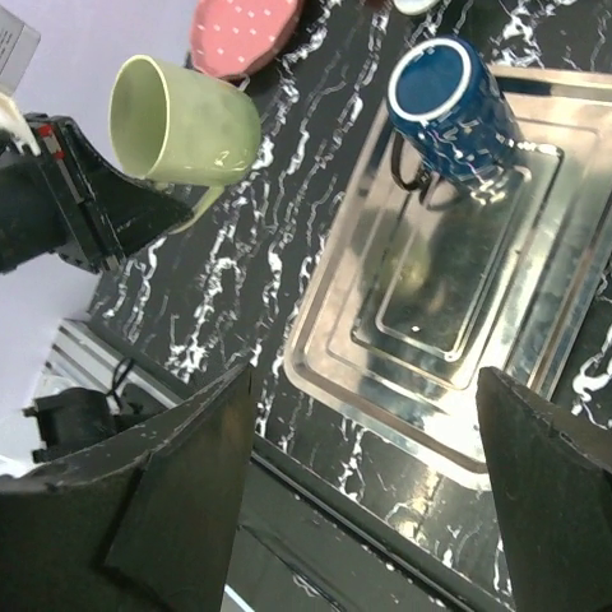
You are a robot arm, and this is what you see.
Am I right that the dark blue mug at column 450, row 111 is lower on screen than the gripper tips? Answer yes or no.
no

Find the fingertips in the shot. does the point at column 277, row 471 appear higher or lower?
lower

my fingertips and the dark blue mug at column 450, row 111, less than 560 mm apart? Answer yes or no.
yes

